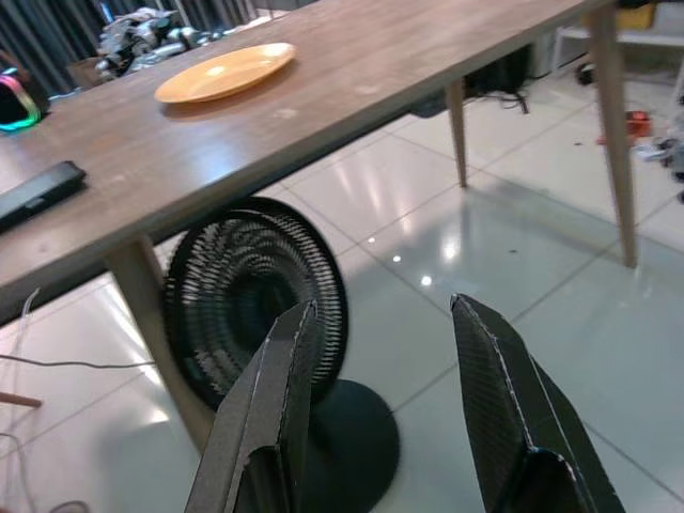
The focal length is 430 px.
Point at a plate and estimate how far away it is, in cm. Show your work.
Position in the image: (224, 75)
Edge pixels: (157, 99), (294, 51)
Size in pixels = sqrt((294 - 157)**2 + (99 - 51)**2) = 145 px
Physical size ~ 20.9 cm
Distance = focal length * physical size / size in pixels = 430 * 20.9 / 145 = 62.0 cm
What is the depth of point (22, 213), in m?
0.409
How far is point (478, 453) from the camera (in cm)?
8.5
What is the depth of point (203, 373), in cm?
52.3
